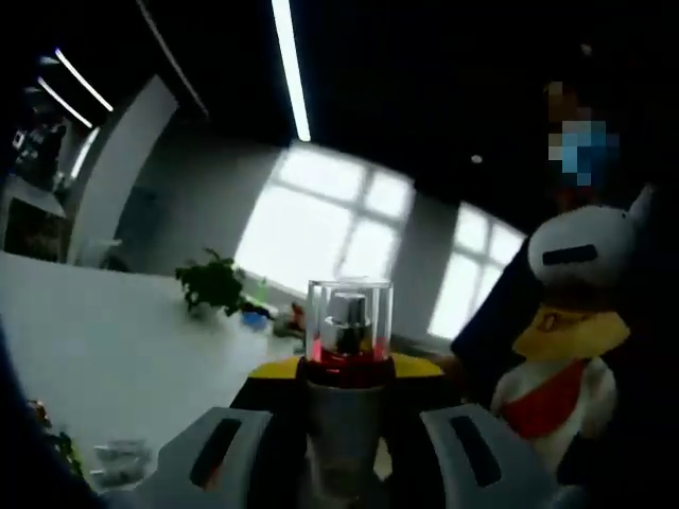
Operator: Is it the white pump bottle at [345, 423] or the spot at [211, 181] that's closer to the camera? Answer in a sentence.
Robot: Of the white pump bottle at [345, 423] and the spot at [211, 181], the one in front from the camera's view is the white pump bottle at [345, 423].
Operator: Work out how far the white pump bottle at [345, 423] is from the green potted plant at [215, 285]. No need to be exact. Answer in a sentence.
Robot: The estimated distance from the green potted plant at [215, 285] to the white pump bottle at [345, 423] is 103 cm.
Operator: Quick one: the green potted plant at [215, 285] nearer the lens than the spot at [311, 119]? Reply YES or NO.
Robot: YES.
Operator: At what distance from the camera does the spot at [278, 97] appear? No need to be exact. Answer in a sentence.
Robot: The distance from the camera to the spot at [278, 97] is 221 cm.
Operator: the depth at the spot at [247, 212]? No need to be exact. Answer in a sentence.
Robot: In camera coordinates, the spot at [247, 212] has a depth of 259 cm.
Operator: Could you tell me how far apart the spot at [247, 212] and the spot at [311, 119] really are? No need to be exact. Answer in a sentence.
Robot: As the crow flies, the spot at [247, 212] to the spot at [311, 119] is 145 cm.
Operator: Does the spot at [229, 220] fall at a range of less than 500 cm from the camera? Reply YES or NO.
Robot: YES.
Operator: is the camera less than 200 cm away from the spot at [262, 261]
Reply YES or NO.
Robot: NO.
